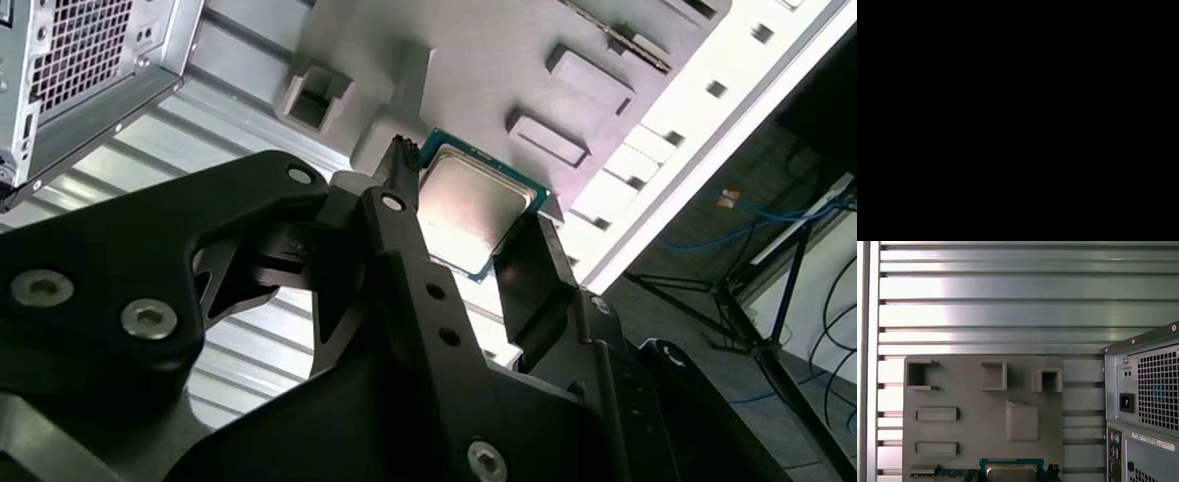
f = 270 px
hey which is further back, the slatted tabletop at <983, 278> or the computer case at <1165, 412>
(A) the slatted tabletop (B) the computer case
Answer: A
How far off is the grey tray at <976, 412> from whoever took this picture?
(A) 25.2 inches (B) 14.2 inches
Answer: B
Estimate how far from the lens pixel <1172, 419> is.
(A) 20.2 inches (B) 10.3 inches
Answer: B
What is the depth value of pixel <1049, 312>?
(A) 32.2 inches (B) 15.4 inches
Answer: B
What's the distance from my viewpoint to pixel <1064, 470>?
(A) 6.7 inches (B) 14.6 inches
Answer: B
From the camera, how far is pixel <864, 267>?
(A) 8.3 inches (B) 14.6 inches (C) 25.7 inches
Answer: B
